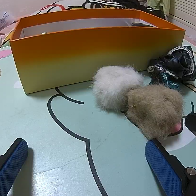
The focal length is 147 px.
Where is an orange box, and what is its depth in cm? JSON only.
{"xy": [86, 51], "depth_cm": 15.1}
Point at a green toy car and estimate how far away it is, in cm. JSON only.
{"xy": [164, 77], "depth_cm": 14.4}
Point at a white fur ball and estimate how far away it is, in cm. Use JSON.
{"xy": [115, 87], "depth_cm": 13.0}
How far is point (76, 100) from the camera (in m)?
0.156
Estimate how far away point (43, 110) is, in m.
0.147
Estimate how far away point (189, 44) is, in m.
0.302
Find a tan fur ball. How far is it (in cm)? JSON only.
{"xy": [155, 111], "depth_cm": 10.1}
